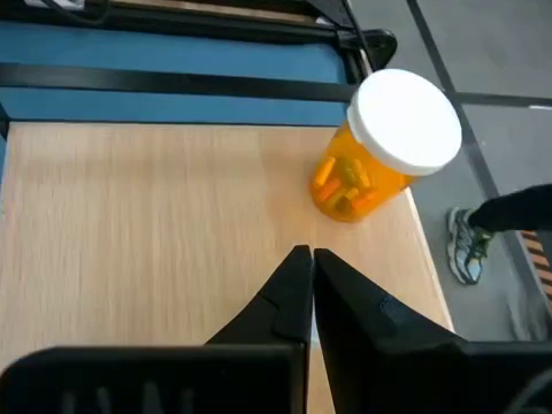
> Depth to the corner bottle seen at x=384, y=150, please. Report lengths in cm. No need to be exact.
13 centimetres
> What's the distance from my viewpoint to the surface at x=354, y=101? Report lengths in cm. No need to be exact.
14 centimetres
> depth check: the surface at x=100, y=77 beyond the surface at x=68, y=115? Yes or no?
No
